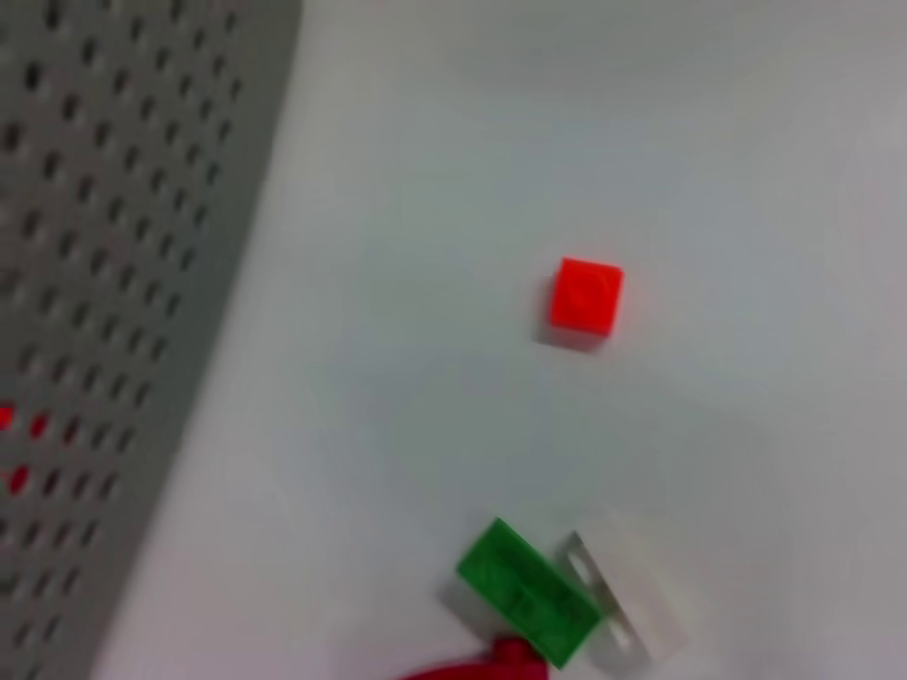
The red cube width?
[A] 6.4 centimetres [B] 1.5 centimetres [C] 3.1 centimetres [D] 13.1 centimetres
B
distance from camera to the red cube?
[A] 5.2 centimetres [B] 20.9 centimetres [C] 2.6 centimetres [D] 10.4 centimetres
B
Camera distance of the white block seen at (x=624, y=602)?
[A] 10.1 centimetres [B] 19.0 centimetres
B
